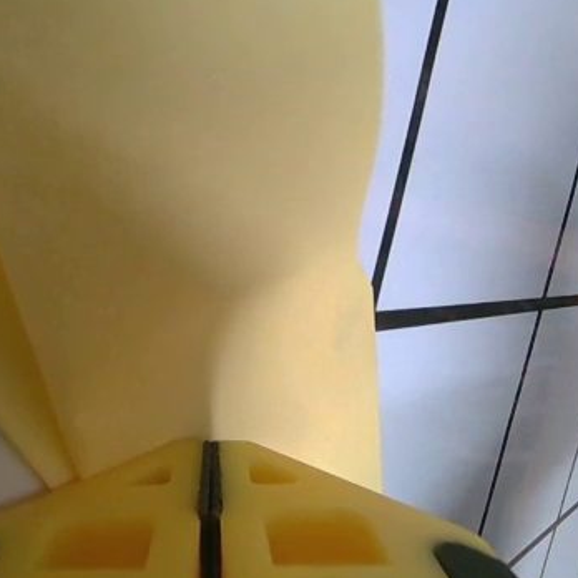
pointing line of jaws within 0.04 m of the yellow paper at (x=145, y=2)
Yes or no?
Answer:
no
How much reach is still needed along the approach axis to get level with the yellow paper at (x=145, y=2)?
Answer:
around 0.7 cm
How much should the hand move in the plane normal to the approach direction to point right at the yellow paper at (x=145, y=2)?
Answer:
left by 0.7 cm; up by 6.3 cm
